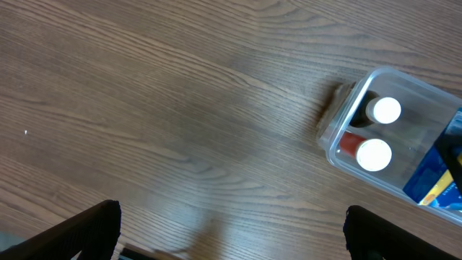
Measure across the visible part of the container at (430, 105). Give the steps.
Physical span ≈ 13.3 cm
Opposite edges: (359, 178), (409, 76)
Span in the image = sqrt((409 - 359)^2 + (178 - 76)^2) = 114 px
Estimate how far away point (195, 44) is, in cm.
37.3
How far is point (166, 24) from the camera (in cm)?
37.1
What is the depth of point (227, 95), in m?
0.381
